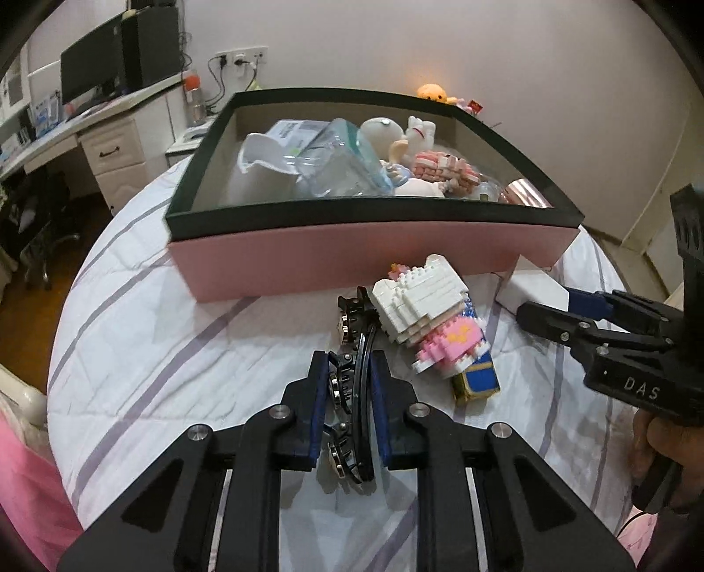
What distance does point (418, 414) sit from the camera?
74 mm

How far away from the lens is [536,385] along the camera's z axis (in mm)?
123

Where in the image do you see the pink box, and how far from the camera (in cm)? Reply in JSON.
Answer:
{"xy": [352, 260], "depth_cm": 13.5}

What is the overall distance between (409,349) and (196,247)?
112mm

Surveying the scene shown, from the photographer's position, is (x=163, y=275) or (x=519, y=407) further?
(x=163, y=275)

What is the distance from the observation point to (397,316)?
0.110 m

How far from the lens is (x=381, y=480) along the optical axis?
0.300 ft

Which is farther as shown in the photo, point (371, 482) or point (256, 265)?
point (256, 265)

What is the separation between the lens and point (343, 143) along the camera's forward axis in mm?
124

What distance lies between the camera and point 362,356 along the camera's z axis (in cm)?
11.2

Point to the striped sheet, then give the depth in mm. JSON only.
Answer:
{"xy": [176, 352], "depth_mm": 114}

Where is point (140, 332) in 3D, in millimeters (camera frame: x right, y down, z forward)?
(-112, 24, 116)

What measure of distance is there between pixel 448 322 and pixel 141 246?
0.654 feet

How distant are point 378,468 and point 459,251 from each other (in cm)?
12.1

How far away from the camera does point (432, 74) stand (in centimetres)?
93.2

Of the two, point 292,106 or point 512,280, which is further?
point 292,106

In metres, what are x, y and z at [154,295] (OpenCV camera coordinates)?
(-0.113, 0.003, 0.131)

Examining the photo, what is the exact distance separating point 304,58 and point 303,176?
4.031ft

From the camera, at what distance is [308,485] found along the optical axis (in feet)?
0.288

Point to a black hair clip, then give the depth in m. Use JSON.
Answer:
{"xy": [359, 352], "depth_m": 0.114}
